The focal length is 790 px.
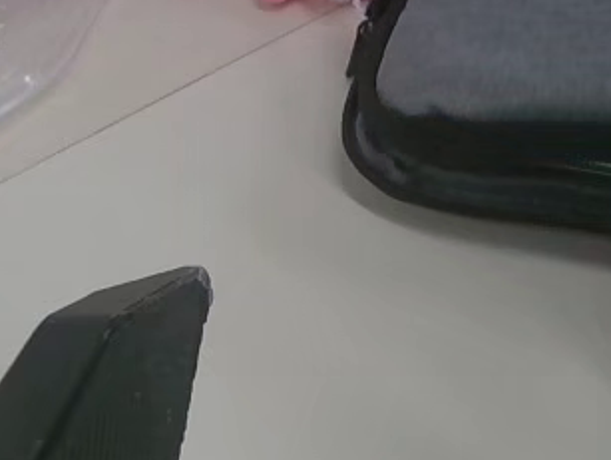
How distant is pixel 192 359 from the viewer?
0.322 feet

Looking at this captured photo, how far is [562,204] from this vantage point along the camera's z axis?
186 mm

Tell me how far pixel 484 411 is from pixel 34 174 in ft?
0.556

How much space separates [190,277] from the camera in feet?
0.325

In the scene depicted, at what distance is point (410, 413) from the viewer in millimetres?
177

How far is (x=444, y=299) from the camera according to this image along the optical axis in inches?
7.75

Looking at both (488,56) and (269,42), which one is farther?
(269,42)

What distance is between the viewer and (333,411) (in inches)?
7.10

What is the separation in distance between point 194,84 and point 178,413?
217 mm

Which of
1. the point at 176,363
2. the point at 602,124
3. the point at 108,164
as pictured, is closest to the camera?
the point at 176,363

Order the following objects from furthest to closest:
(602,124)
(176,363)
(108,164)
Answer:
1. (108,164)
2. (602,124)
3. (176,363)

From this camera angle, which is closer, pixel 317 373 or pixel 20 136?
pixel 317 373

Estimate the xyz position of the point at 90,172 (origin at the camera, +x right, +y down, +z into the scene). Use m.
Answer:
(-0.069, -0.019, 0.265)

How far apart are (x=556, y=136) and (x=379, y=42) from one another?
6.9 centimetres

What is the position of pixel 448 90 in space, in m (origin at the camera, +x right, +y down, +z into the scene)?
(0.037, -0.036, 0.201)

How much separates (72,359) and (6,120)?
23.0 centimetres

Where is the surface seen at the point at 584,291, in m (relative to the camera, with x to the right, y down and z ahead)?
(0.070, 0.016, 0.190)

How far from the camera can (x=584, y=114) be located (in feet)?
0.592

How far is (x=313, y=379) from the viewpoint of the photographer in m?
0.187

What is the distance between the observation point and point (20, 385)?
0.230ft

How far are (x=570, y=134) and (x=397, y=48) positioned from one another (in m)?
0.061

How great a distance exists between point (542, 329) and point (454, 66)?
7.2 cm
